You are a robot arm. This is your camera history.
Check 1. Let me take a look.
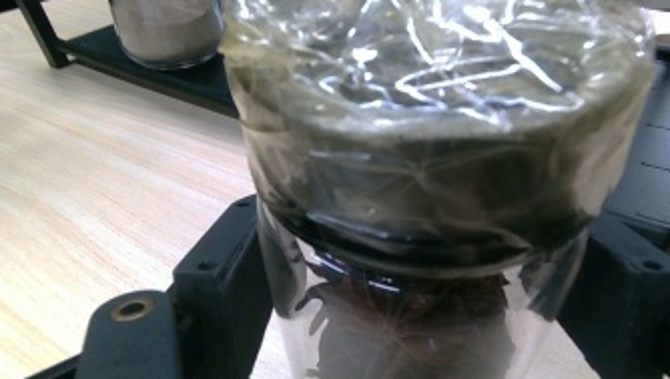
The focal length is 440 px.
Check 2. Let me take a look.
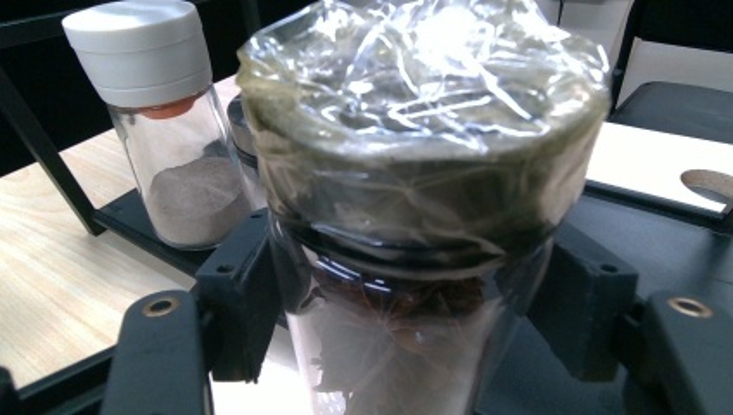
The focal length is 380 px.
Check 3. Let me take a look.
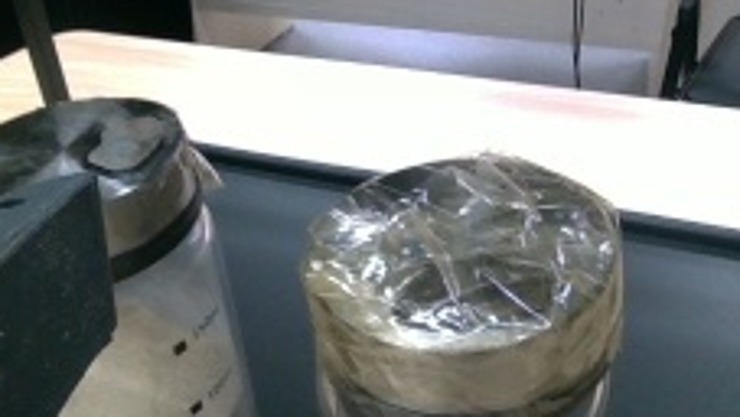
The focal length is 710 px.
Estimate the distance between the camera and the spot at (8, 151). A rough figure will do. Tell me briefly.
218 mm from the camera.
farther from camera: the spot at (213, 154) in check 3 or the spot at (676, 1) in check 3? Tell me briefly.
the spot at (676, 1) in check 3
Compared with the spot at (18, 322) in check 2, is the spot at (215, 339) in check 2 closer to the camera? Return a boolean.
true
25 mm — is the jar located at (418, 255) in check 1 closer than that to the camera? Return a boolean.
false
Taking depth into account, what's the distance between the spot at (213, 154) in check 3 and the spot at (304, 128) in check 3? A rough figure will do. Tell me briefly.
About 69 mm apart.
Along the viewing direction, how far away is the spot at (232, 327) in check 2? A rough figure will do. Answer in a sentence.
It's roughly 71 mm from the lens.
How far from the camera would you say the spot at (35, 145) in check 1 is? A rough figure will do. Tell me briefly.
About 249 mm.
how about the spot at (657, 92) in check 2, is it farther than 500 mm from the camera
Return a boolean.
true
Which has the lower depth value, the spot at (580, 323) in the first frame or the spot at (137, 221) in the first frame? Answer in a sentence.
The spot at (580, 323) in the first frame is in front.
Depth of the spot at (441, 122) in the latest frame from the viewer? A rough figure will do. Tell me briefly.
Looks like 474 mm.
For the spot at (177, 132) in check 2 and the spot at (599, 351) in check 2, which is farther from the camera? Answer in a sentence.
The spot at (177, 132) in check 2 is deeper.
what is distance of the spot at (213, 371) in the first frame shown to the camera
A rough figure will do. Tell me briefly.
Roughly 74 mm.
